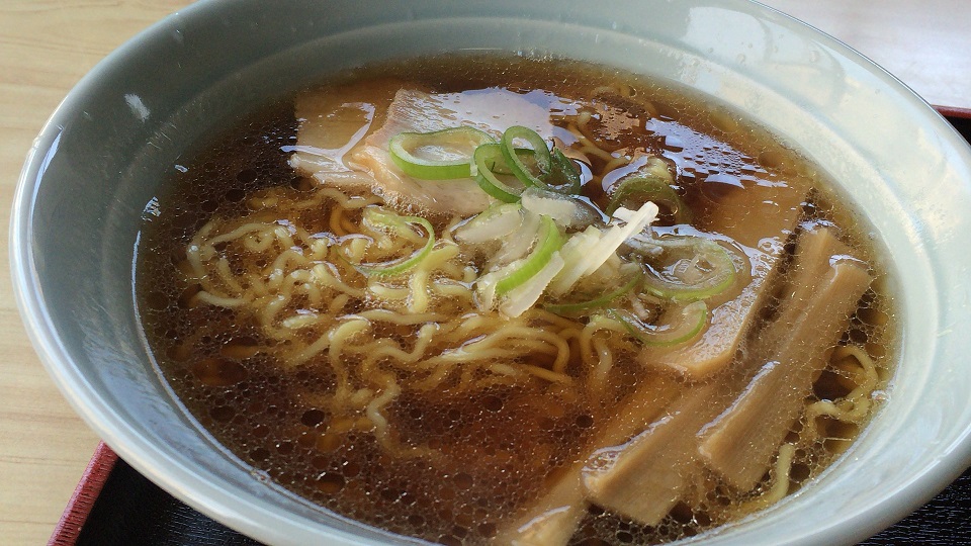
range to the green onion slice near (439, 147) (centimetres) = 23.5
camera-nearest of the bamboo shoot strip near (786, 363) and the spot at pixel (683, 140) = bamboo shoot strip near (786, 363)
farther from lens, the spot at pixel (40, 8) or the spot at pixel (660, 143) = spot at pixel (40, 8)
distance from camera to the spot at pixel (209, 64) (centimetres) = 22.8
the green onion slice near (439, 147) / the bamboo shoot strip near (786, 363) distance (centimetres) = 9.0
